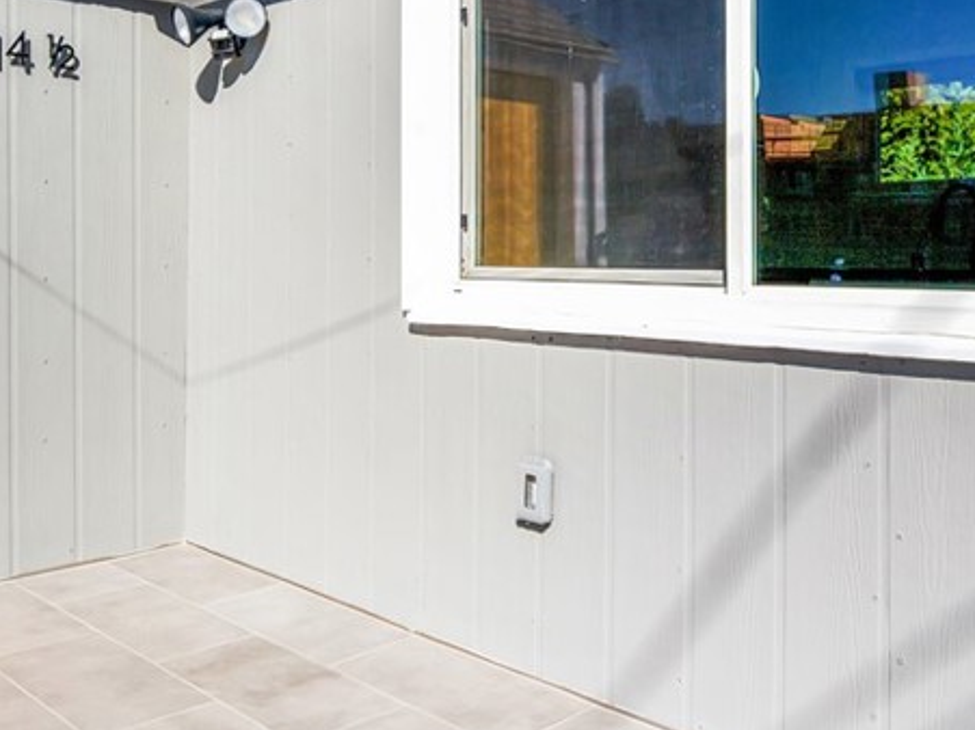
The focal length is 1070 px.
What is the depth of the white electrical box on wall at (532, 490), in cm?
311.3
